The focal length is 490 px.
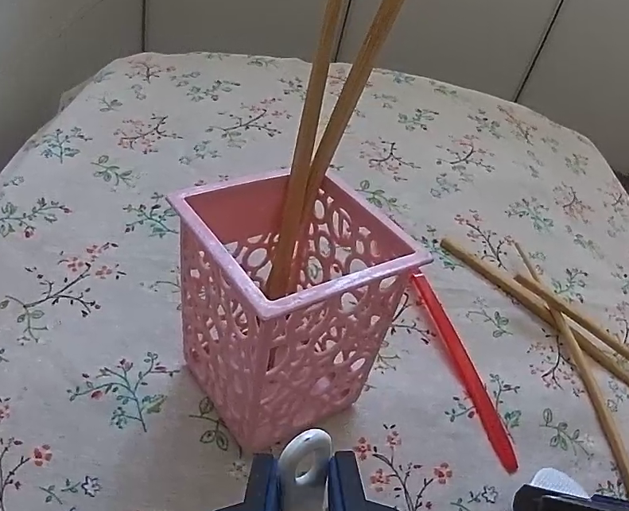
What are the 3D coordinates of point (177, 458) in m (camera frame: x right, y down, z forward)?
(-0.065, 0.094, 0.209)

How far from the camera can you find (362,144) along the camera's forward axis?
1.364 ft

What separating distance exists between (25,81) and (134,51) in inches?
17.50

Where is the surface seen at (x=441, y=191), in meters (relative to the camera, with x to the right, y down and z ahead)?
(0.106, -0.056, 0.403)

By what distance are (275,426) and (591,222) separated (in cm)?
38.9

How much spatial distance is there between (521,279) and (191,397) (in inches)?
9.16

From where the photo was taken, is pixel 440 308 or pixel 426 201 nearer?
pixel 440 308

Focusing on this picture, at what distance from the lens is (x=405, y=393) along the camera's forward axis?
26.0cm

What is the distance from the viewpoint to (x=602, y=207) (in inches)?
18.13

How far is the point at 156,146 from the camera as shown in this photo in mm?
372

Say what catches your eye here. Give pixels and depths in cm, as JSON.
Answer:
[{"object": "floral-clothed bench", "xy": [50, 341], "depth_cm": 23.6}, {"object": "pink perforated plastic basket", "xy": [300, 309], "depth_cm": 16.2}, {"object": "red plastic long-handled spoon", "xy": [463, 373], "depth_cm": 27.6}]

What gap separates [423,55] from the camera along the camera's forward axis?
0.945 metres

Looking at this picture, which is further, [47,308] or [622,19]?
[622,19]

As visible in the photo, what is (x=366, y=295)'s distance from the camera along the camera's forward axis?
0.182 m

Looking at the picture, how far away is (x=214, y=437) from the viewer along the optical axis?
0.725ft

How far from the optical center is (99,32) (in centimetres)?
70.1

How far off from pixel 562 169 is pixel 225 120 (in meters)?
0.355

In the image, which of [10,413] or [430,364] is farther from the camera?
[430,364]
